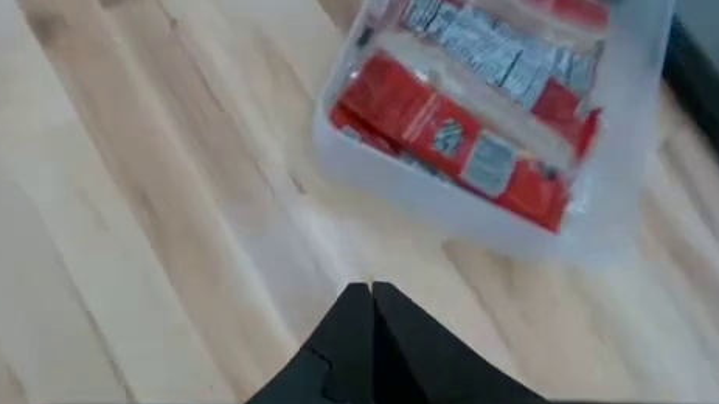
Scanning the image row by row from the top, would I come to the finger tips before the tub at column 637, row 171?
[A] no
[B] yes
A
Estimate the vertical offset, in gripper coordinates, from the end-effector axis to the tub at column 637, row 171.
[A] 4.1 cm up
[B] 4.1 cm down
B
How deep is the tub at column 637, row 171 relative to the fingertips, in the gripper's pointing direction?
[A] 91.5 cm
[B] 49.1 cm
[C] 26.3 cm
C
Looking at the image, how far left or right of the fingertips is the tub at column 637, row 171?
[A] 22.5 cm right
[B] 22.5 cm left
A
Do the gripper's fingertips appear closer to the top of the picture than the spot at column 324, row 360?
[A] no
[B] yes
B
